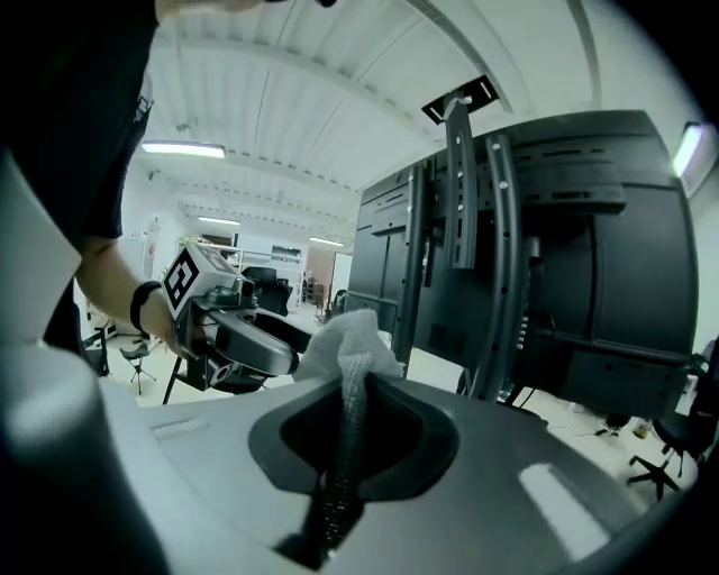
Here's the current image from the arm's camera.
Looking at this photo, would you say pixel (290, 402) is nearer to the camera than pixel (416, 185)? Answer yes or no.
yes

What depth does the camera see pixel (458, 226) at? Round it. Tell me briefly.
33 cm, roughly.

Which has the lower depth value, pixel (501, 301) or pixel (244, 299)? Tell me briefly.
Going with pixel (244, 299).

